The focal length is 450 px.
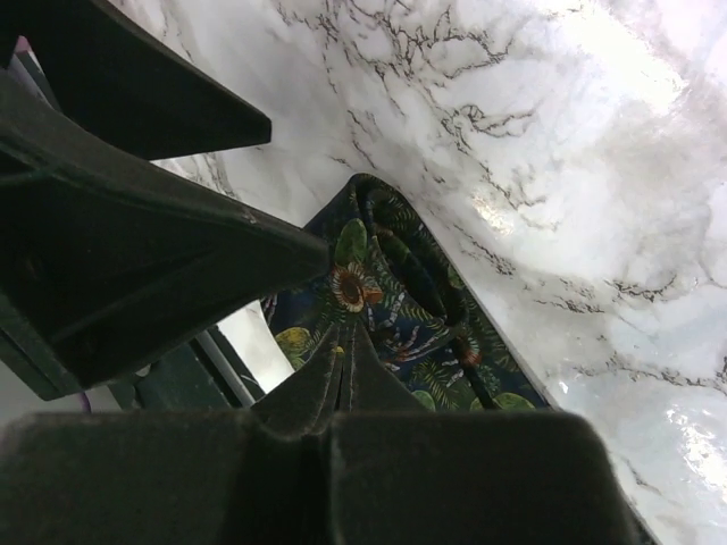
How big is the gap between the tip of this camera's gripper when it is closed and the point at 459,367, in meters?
0.068

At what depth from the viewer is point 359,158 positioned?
20.6 centimetres

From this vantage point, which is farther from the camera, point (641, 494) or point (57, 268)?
point (641, 494)

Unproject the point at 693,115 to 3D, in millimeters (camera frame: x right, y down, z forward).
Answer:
(104, -51, 140)

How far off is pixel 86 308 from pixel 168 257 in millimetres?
22

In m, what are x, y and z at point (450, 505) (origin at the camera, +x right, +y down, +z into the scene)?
(0.006, 0.015, 0.029)

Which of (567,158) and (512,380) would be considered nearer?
(567,158)

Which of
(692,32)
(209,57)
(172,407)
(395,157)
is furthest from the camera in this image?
(172,407)

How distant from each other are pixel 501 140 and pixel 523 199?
0.079 feet

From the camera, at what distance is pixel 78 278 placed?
0.350ft

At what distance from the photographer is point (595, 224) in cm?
16.1

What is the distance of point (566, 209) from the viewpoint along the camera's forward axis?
0.165 metres

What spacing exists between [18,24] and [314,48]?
0.361 feet

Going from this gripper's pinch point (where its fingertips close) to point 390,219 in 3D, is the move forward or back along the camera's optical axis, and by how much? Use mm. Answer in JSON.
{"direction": "forward", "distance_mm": 38}

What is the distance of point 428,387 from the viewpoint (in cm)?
19.6

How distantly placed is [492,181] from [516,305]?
2.04 inches

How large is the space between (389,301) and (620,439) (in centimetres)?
11.1

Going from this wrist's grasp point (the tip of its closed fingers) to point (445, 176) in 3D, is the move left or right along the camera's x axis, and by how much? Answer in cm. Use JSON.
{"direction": "right", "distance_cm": 3.9}

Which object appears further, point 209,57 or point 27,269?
point 209,57

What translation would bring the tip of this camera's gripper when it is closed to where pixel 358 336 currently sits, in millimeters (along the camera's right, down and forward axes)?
(4, -1, -16)

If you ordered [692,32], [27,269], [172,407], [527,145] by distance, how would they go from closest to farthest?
[27,269] < [692,32] < [527,145] < [172,407]

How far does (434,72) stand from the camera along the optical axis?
17.9cm

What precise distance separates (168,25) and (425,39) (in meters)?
0.161

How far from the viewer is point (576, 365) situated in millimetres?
177

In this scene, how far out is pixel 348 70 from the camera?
0.198 metres

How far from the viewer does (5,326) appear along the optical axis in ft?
0.304

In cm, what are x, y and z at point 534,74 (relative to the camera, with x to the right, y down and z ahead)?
(6.1, -7.3, 16.0)
